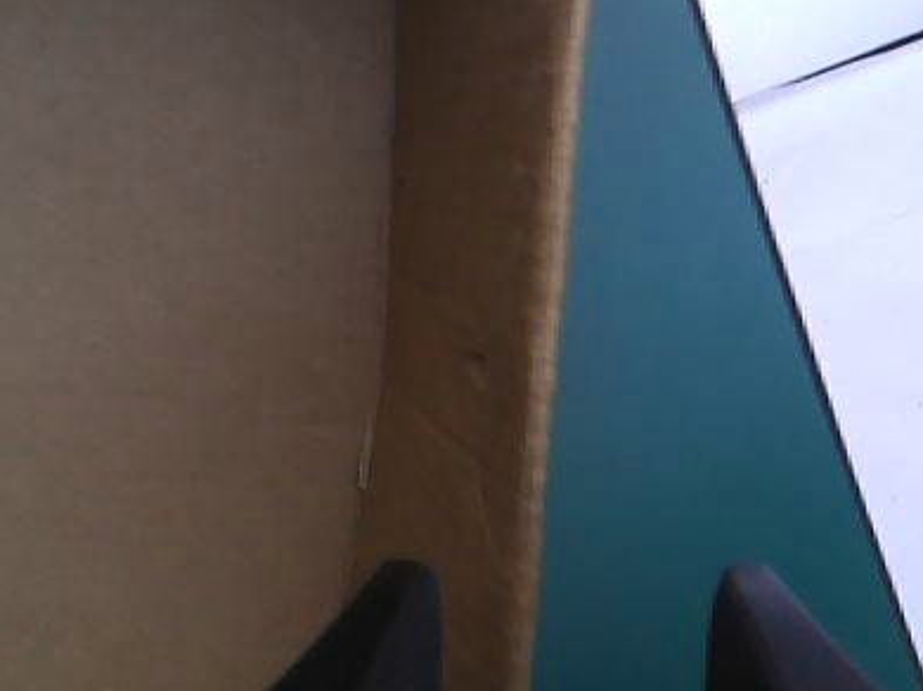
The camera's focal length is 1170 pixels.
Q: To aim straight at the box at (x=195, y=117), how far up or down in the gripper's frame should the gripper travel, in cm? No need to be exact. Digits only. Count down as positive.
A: -3
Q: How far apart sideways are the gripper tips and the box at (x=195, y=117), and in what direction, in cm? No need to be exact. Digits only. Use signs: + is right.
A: -8
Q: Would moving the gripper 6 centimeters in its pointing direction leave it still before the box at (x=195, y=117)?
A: yes
